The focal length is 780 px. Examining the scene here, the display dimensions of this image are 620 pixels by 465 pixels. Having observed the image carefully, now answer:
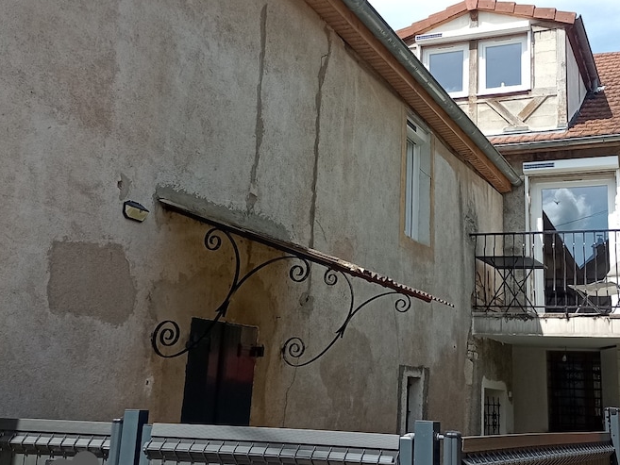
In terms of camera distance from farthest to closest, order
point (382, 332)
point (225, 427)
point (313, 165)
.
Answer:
1. point (382, 332)
2. point (313, 165)
3. point (225, 427)

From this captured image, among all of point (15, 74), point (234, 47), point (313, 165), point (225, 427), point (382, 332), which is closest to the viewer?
point (225, 427)

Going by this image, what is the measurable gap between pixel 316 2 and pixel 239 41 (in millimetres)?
1295

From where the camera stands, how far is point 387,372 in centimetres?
804

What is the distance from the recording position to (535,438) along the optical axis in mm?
3251

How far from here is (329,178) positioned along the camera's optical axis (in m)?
6.95

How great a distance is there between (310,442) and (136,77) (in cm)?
292

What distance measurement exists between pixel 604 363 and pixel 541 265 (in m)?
3.01

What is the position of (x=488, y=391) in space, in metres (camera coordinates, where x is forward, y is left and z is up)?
(11.74, -2.67, -2.38)

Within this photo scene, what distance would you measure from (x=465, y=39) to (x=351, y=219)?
22.6 feet

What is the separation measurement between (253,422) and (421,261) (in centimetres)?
385

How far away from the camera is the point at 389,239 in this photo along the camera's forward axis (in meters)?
8.19

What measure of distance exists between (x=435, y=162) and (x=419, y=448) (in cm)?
772

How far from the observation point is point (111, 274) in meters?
4.47

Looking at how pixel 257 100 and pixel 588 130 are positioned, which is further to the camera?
pixel 588 130

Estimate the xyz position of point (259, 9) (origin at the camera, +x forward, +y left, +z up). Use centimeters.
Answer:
(597, 39, 173)

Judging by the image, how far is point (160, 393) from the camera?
193 inches

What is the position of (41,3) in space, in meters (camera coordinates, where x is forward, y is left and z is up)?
(4.04, 1.38, 1.19)

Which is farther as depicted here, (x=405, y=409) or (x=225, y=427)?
(x=405, y=409)

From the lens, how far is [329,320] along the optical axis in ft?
22.7

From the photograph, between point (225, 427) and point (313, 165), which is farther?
point (313, 165)

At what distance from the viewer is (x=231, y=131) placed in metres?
5.56

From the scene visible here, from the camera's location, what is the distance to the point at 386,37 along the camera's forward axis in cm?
727
